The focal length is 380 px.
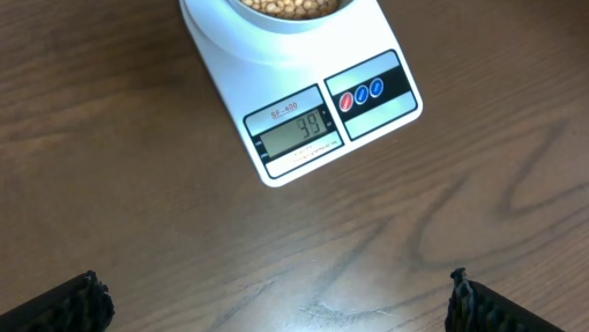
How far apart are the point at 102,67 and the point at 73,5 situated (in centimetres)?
5.8

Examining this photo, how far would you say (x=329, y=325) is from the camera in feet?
1.03

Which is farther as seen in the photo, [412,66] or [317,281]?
[412,66]

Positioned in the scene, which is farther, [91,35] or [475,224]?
[475,224]

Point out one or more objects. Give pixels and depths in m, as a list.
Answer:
- brown counter (83,169): 0.295 m
- white scale (239,76): 0.293 m

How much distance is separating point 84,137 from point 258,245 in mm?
166

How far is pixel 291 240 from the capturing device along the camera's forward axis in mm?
314

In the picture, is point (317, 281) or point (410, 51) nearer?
point (317, 281)

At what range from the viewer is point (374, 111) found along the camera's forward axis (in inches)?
12.40

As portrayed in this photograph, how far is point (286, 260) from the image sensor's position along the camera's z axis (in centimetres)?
31.2

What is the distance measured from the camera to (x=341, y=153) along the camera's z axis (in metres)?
0.31

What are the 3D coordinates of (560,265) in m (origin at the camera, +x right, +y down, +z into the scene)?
(0.244, 0.091, 0.347)

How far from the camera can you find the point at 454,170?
340mm

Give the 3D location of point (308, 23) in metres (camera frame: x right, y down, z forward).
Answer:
(0.009, -0.092, 0.244)

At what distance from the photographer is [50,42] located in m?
0.30

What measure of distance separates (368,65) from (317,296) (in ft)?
0.65

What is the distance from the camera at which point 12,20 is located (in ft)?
0.97

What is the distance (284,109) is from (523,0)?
262mm
